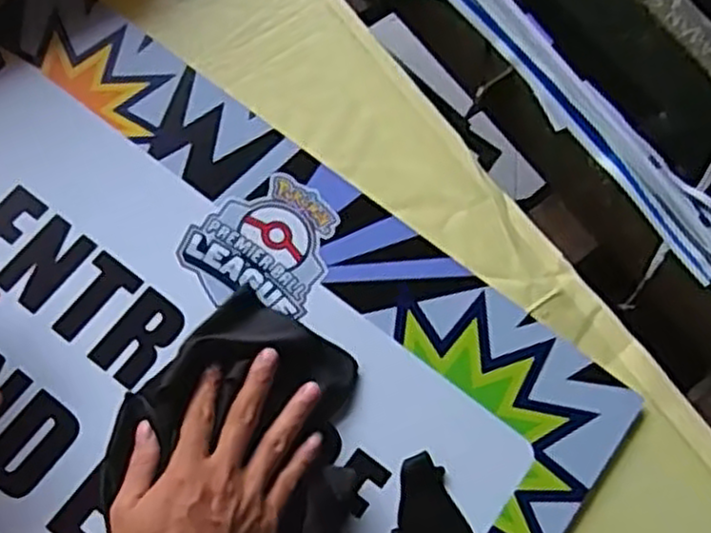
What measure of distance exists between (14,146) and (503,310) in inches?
15.49

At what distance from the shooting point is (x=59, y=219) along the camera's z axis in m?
0.532

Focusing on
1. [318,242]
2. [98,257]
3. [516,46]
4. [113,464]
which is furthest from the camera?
[516,46]

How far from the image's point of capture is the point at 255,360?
506mm

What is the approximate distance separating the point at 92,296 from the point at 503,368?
31.0cm

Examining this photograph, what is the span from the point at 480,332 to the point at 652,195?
6.65 inches

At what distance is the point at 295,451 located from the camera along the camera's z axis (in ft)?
1.610

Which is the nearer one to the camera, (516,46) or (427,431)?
(427,431)

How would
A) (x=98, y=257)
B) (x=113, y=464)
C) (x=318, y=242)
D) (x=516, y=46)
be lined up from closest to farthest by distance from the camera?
1. (x=113, y=464)
2. (x=98, y=257)
3. (x=318, y=242)
4. (x=516, y=46)

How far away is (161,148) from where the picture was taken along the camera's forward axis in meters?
0.581

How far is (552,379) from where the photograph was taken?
0.586m

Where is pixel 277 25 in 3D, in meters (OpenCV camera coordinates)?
(-0.072, -0.198, 0.663)

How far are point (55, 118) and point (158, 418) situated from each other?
254 mm

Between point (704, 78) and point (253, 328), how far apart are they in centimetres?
44.8

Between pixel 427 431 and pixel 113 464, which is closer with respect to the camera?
pixel 113 464

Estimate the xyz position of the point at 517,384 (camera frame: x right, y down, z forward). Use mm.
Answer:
(115, 92, 576)

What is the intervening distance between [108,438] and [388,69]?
1.279 feet

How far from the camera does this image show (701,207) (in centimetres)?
63.3

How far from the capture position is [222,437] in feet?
1.540

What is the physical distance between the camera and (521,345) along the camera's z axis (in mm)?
591

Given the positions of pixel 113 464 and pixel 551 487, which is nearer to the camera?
pixel 113 464

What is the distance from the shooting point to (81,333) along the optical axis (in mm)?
508

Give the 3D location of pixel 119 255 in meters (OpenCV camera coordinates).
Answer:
(-0.176, -0.007, 0.536)
